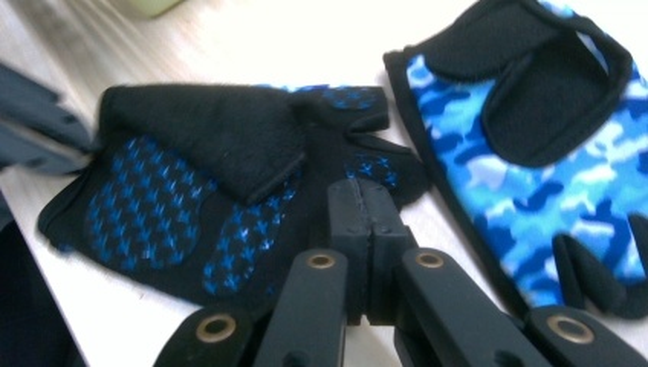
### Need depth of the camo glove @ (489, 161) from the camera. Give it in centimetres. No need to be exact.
approximately 11 cm

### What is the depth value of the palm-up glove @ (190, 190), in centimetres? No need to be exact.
approximately 11 cm

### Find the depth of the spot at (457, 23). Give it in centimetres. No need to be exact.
approximately 13 cm

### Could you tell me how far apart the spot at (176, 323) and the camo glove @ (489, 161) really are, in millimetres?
approximately 116 mm

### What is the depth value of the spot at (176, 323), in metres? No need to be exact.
approximately 0.11 m

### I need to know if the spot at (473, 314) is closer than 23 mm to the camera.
no

